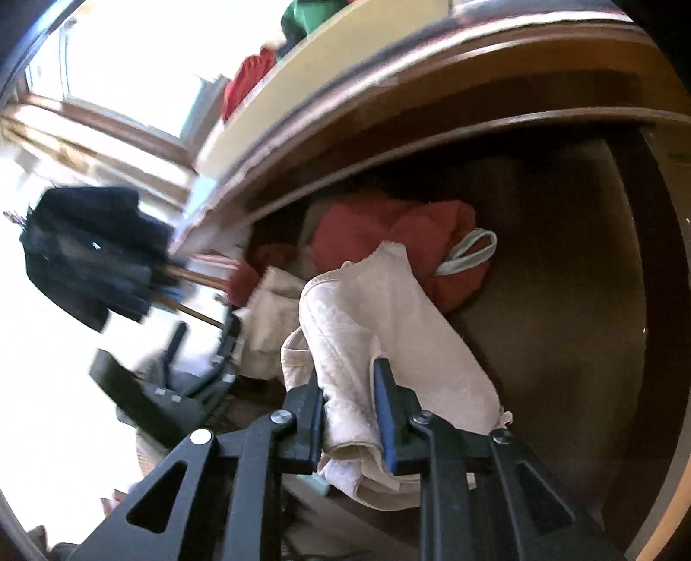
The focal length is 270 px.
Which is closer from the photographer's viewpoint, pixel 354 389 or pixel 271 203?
pixel 354 389

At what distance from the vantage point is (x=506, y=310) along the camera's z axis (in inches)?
6.17

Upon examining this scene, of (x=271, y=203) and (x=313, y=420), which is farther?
(x=271, y=203)

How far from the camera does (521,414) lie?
129mm

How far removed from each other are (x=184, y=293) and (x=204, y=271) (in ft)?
0.760

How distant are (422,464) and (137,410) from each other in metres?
0.202

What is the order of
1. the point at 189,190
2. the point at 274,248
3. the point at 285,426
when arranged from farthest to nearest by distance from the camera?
the point at 189,190
the point at 274,248
the point at 285,426

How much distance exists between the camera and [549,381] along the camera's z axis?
0.406 feet

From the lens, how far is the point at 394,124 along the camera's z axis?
0.107 metres

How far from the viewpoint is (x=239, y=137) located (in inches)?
6.71

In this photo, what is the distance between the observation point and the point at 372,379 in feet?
0.359

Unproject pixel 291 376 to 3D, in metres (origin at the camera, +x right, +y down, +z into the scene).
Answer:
(-0.031, 0.043, 0.138)

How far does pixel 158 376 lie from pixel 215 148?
0.239 meters

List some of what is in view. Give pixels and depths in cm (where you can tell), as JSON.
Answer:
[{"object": "open drawer", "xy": [583, 302]}, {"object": "pale underwear", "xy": [380, 337], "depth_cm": 13.7}]

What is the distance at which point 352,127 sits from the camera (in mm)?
114

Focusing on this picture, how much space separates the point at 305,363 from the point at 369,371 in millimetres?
40

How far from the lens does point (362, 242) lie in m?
0.202

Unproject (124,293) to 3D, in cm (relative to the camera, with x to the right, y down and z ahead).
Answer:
(-97.4, -1.8, 85.1)
